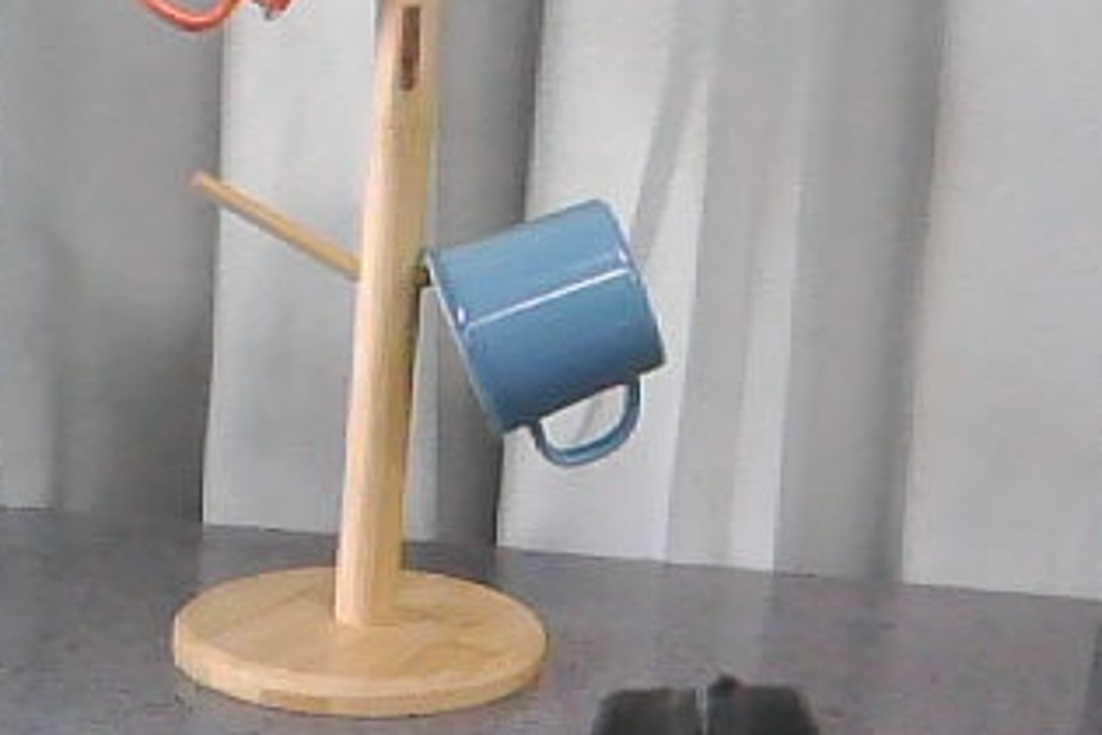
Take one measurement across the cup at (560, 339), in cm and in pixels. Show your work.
Real span ≈ 6.6 cm
Opposite edges: (469, 370), (648, 311)
Span in pixels = sqrt((648 - 469)^2 + (370 - 311)^2) = 188 px
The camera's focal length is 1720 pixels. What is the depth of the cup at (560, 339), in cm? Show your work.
Depth = focal length * real span / span in pixels = 1720 * 6.6 / 188 = 60.4 cm
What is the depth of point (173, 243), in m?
0.773
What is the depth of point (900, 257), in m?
0.780
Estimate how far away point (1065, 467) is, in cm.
77.9
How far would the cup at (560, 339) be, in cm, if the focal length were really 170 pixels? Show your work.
Depth = focal length * real span / span in pixels = 170 * 6.6 / 188 = 6.0 cm
